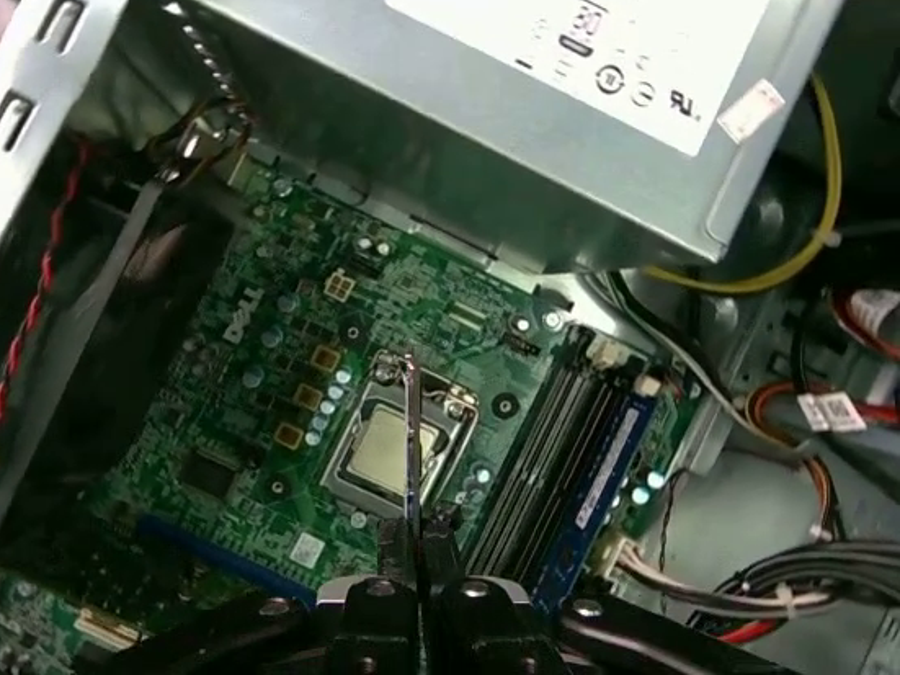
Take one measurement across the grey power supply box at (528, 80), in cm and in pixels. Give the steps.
Physical size ≈ 14.5 cm
Endpoints: (239, 80), (806, 80)
Size in the image = 806 − 239 = 567 px
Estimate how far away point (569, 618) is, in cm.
10.5
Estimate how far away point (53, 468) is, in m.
0.18
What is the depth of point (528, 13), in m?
0.14
